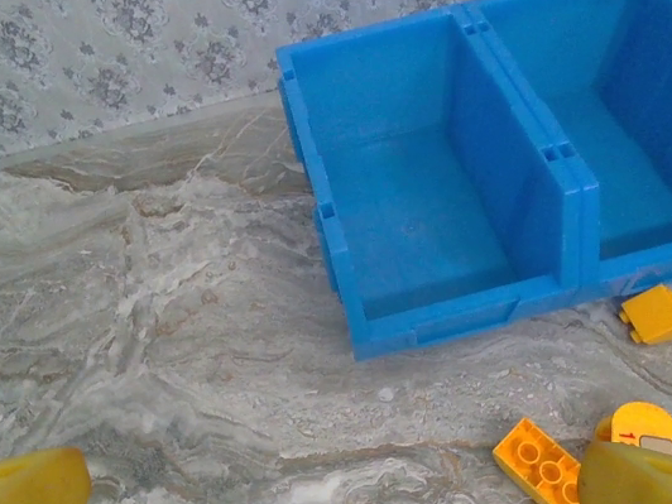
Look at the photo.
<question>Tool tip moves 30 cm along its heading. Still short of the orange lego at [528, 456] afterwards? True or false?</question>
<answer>false</answer>
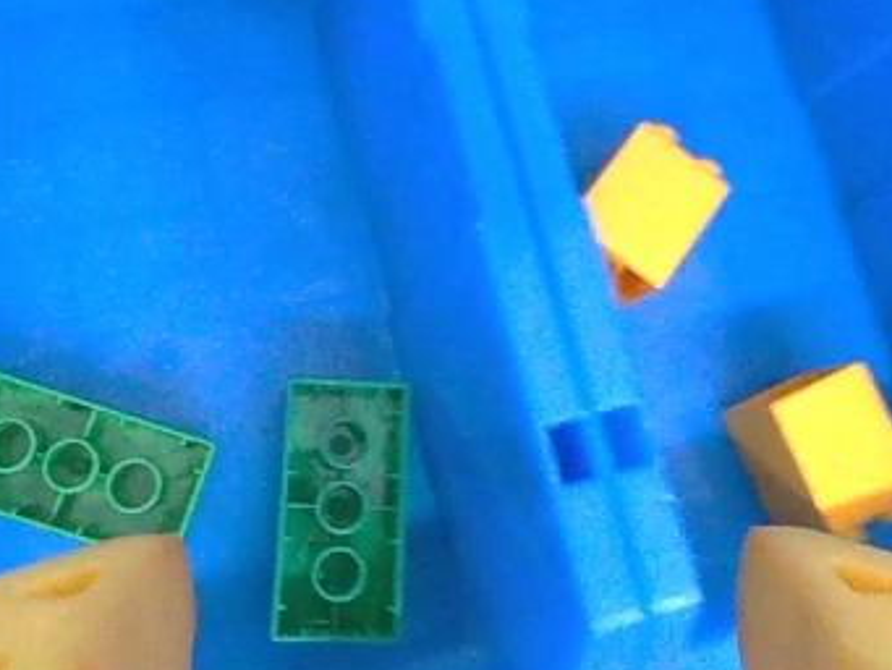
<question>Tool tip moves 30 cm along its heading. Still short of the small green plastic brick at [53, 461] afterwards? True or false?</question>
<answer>false</answer>
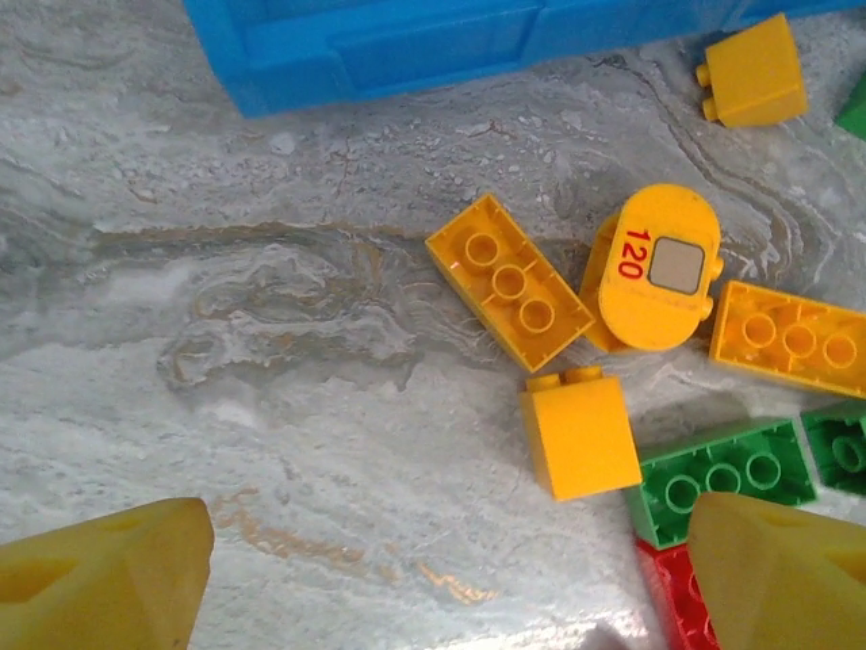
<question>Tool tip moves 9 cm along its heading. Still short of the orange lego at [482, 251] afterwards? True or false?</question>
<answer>true</answer>
